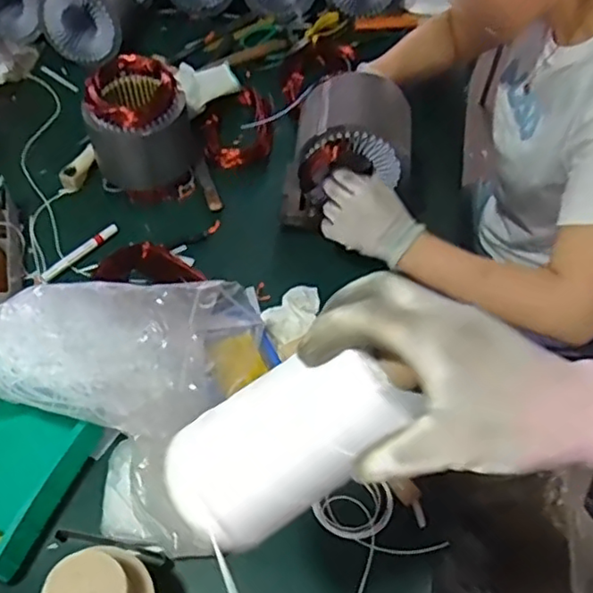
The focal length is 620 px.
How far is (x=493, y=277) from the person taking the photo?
0.812m

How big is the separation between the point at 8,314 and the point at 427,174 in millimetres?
674

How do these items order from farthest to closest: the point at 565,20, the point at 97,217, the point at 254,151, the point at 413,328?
the point at 254,151, the point at 97,217, the point at 565,20, the point at 413,328

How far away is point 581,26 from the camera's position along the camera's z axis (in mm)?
872

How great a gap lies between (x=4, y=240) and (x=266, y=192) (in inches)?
16.45

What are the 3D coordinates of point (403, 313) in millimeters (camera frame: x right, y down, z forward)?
(51, 10, 315)

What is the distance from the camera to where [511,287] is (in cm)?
80.9

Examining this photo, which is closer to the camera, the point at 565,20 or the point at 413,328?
the point at 413,328

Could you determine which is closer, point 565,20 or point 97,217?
point 565,20

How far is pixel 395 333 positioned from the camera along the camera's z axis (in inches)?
12.23

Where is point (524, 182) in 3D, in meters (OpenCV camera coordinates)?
(0.330, -0.158, 0.990)

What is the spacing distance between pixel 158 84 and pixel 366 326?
793 mm

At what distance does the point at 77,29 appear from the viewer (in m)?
1.241

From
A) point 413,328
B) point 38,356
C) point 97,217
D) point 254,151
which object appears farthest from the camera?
point 254,151

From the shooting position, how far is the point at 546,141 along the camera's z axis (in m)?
0.910

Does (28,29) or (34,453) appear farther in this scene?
(28,29)

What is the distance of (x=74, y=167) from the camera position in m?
1.039

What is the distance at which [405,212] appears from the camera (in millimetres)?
854

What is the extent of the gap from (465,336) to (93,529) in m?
0.570

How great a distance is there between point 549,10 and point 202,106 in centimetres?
55.6

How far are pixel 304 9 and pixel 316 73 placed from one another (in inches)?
8.40

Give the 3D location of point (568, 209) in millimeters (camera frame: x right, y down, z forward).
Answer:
(329, -99, 827)

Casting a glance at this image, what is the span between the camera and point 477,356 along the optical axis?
31.0cm
